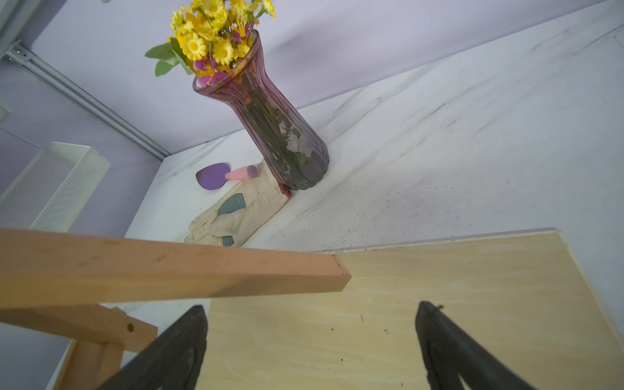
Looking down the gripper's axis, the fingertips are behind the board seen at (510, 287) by 4 in.
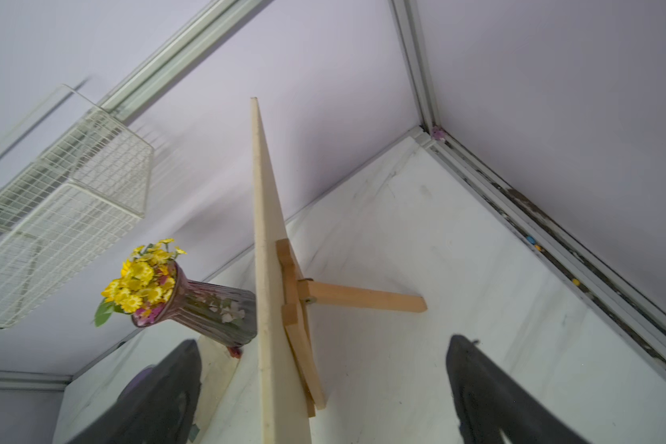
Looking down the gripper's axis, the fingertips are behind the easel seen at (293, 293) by 6 in.
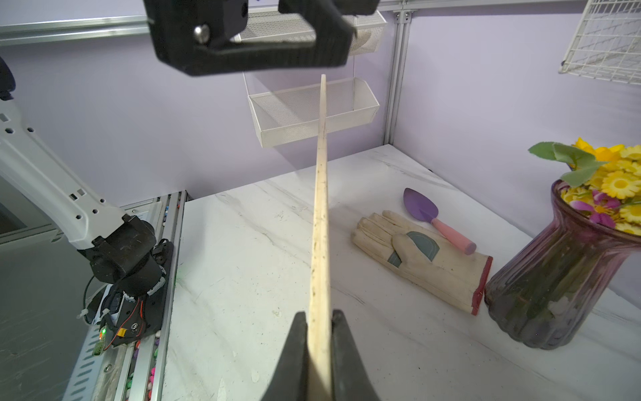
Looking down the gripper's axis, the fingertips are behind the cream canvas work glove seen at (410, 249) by 11 in.
